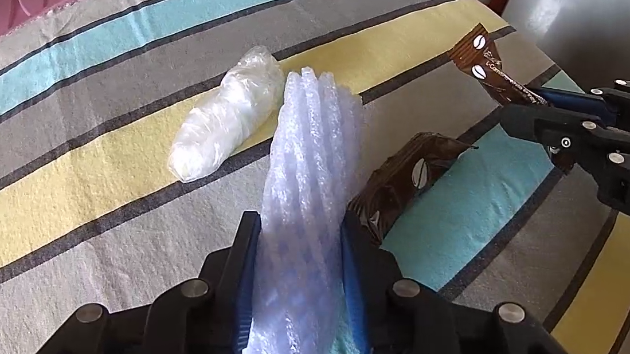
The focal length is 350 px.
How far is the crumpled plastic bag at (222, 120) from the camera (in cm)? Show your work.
Actual span ~ 7.0 cm
Endpoints: (171, 172), (278, 65)
Span in pixels = sqrt((278 - 171)**2 + (172 - 65)**2) = 151 px
Distance from the camera = focal length * actual span / span in pixels = 350 * 7.0 / 151 = 16.2 cm
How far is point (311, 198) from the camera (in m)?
0.103
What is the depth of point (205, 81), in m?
0.190
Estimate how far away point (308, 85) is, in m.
0.128
